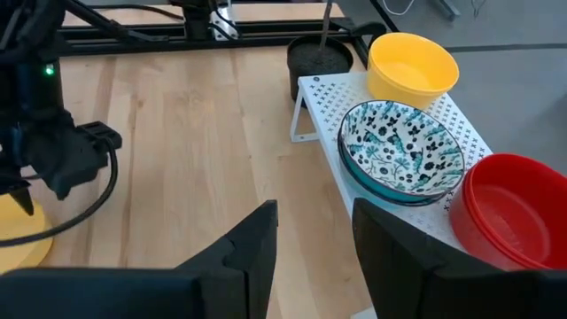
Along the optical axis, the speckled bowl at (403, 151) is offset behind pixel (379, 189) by 6.4 centimeters.
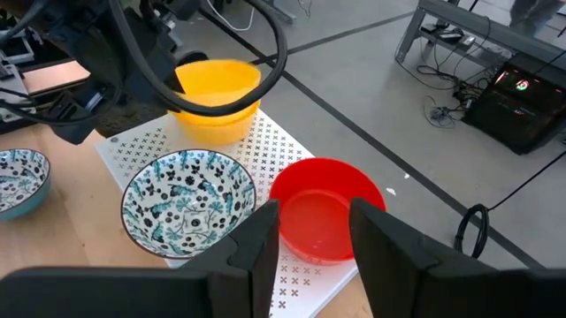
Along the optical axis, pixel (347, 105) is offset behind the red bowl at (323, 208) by 172.4 centimeters.
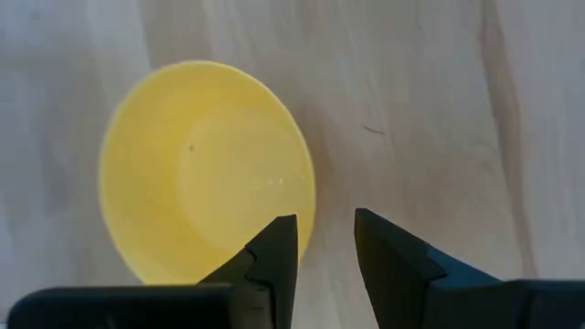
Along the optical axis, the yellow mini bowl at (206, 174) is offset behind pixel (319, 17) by 2.6 centimeters.
